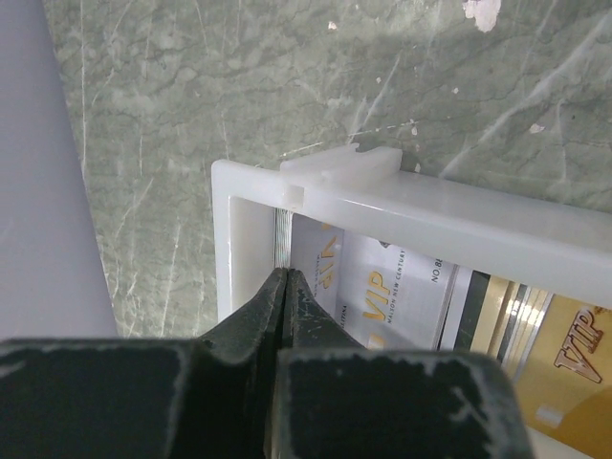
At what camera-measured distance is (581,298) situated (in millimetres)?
77

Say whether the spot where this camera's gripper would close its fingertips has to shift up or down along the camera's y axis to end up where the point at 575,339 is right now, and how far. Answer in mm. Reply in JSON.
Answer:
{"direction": "down", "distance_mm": 22}

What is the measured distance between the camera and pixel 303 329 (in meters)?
0.086

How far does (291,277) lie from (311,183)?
0.123 ft

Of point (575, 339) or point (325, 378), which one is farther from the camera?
point (575, 339)

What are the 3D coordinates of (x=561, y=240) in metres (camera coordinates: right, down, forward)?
(0.057, 0.002, 0.082)

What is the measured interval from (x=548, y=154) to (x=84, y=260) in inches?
15.68

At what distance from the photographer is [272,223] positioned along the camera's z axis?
14.0 cm

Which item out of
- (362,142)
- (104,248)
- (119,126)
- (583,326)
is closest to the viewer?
(583,326)

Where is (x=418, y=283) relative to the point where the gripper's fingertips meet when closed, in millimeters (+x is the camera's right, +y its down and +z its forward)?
(49, 4, 17)

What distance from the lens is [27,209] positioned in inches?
12.88

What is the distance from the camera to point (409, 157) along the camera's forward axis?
0.547 ft

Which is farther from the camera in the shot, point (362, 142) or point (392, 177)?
point (362, 142)

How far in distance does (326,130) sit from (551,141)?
96mm

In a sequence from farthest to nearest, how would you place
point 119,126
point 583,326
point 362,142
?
point 119,126 → point 362,142 → point 583,326

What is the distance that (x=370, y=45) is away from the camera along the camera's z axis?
0.161m

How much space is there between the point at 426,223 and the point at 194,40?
191 mm

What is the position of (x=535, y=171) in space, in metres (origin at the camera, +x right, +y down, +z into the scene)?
(0.088, -0.023, 0.141)

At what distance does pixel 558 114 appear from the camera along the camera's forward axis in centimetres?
13.2

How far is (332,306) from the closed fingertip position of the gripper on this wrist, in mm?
51

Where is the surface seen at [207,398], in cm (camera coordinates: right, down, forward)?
(-1.0, 1.8, 3.9)

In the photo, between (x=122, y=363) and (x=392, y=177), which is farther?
(x=392, y=177)

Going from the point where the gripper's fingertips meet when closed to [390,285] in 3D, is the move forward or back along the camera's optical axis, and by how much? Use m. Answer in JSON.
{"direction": "forward", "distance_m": 0.025}

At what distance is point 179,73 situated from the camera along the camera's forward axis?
23.1 cm

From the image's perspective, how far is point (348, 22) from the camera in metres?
0.164

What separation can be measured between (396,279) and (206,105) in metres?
0.152
